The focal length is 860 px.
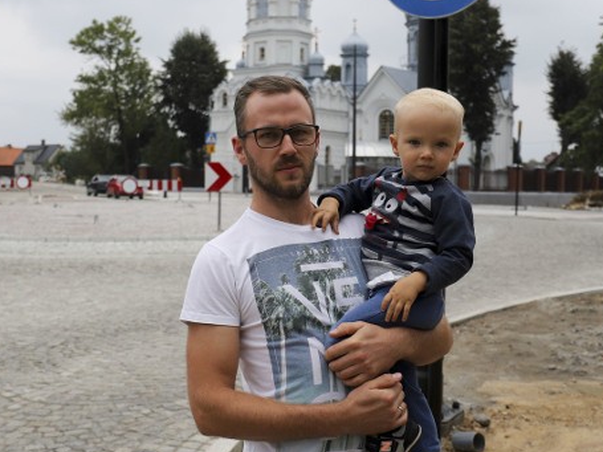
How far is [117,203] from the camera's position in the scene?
4445 centimetres

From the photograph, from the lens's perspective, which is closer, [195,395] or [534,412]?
[195,395]

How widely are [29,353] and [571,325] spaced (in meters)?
5.95

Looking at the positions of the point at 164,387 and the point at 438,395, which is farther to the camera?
the point at 164,387

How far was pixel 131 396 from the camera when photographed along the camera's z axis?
267 inches

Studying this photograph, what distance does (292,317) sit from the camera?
208cm

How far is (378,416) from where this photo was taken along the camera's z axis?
203 cm

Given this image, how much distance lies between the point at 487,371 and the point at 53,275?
8.94m

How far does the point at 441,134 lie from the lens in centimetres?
231

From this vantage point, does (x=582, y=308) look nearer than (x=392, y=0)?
No

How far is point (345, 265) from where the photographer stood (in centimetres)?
218

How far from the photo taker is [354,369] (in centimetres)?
202

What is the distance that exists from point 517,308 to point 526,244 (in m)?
11.4

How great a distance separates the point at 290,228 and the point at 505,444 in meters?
4.08

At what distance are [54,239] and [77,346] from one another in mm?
12385

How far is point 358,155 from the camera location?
7591cm

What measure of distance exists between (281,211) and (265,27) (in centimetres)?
7972

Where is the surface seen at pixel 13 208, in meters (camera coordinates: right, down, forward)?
(-12.26, -0.73, 36.07)

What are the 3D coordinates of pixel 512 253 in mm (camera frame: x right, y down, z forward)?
(4732, 628, 19679)

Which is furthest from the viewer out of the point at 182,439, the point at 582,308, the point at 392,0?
the point at 582,308

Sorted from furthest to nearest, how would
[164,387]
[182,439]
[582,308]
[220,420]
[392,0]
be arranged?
[582,308] → [164,387] → [182,439] → [392,0] → [220,420]

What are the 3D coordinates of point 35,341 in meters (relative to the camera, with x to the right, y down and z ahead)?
(-2.79, 1.21, 8.86)

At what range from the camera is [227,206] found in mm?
42117
